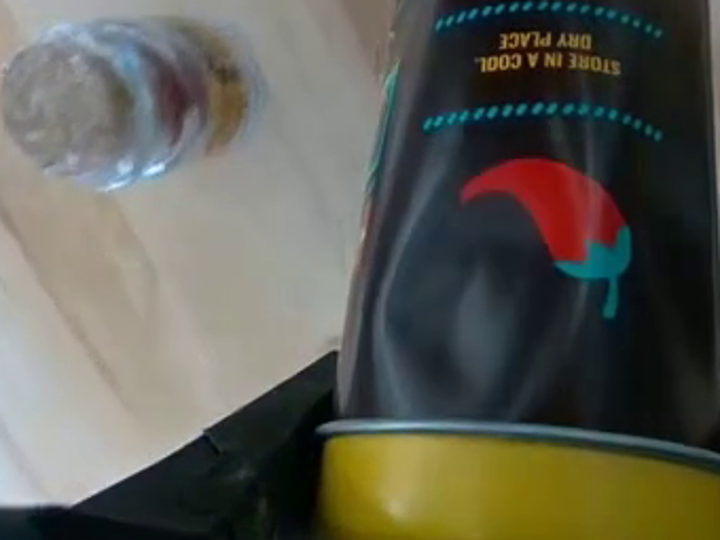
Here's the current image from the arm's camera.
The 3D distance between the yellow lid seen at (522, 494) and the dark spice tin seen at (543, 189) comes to 0.03m.
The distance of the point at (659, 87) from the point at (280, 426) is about 0.06m.
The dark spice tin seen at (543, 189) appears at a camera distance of 0.07m.
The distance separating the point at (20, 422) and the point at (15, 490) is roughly 0.04m.
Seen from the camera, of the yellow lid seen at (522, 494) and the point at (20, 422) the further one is the point at (20, 422).
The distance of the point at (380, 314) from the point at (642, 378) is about 0.03m.
